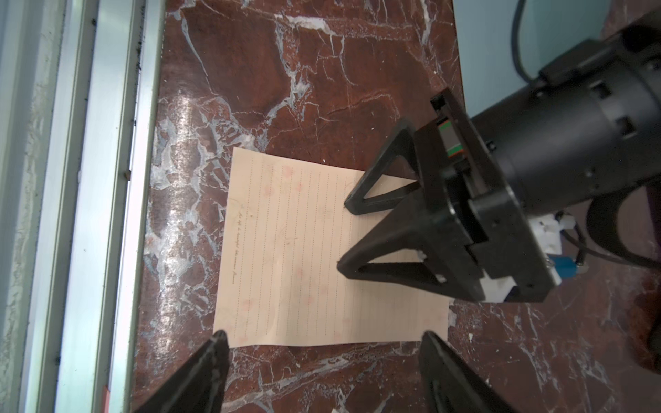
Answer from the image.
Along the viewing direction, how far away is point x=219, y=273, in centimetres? 18.0 cm
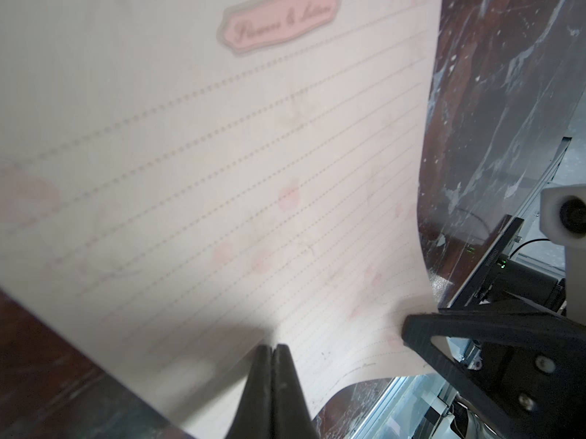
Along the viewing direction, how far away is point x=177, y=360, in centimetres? 6.9 cm
